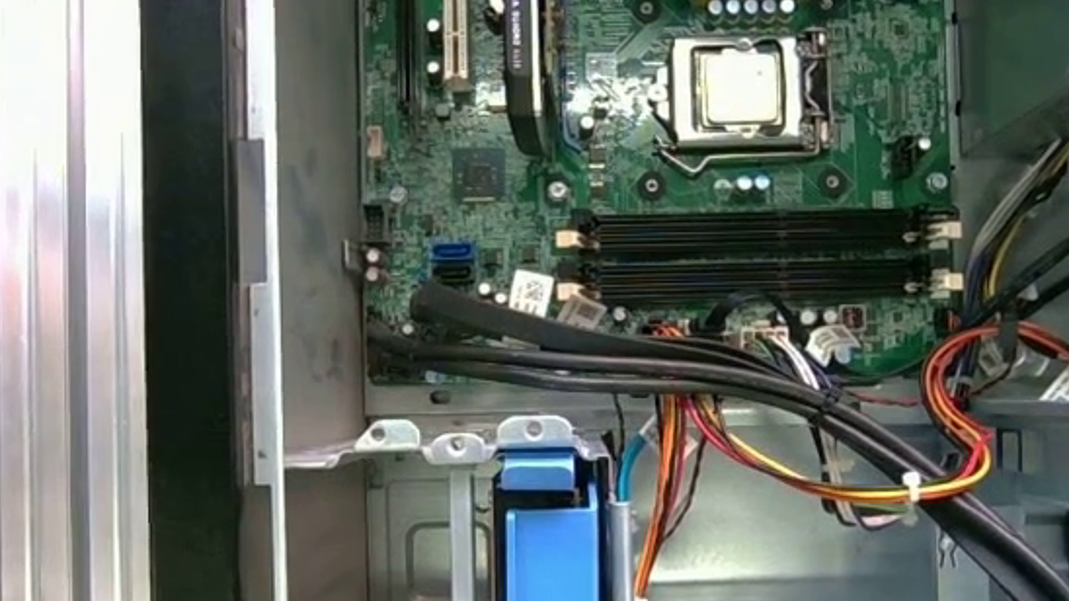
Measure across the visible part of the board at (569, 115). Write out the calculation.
Real span ≈ 24.6 cm
Opposite edges: (361, 123), (946, 103)
Span in pixels = √((946 − 361)² + (123 − 103)²) = 585 px
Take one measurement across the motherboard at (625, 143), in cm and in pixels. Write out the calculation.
Real span ≈ 24.6 cm
Opposite edges: (363, 143), (950, 143)
Span in pixels = 950 − 363 = 587 px
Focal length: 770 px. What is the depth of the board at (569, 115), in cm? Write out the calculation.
Distance from the camera = focal length × real span / span in pixels = 770 × 24.6 / 585 = 32.4 cm
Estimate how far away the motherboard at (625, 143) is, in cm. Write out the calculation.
Distance from the camera = focal length × real span / span in pixels = 770 × 24.6 / 587 = 32.3 cm
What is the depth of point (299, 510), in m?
0.25
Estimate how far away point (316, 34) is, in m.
0.27
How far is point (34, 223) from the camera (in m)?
0.34
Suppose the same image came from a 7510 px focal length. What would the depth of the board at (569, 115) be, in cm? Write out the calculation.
Distance from the camera = focal length × real span / span in pixels = 7510 × 24.6 / 585 = 315.8 cm
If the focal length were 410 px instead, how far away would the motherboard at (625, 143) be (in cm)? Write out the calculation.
Distance from the camera = focal length × real span / span in pixels = 410 × 24.6 / 587 = 17.2 cm
